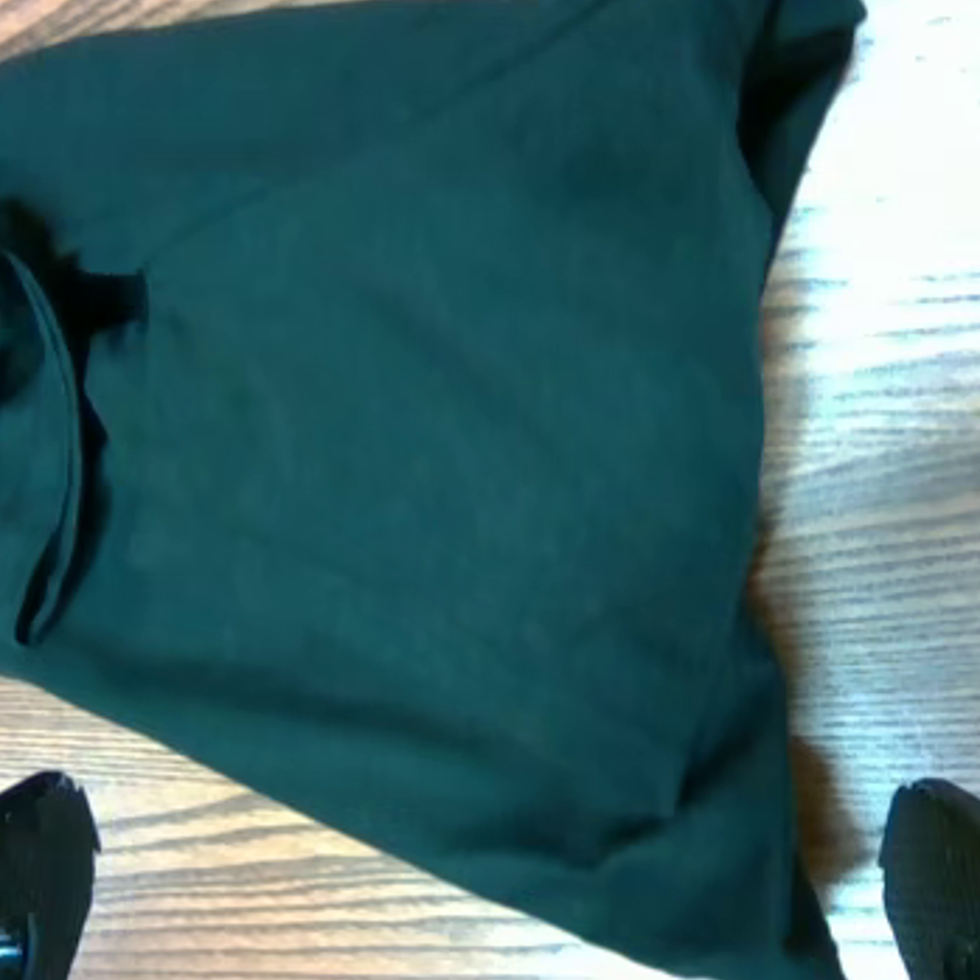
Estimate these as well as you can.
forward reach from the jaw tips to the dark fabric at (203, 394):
7 inches.
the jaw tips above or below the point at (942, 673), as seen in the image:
Below.
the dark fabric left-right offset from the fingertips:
Left 3 inches.
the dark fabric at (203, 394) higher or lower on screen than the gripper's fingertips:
Higher.
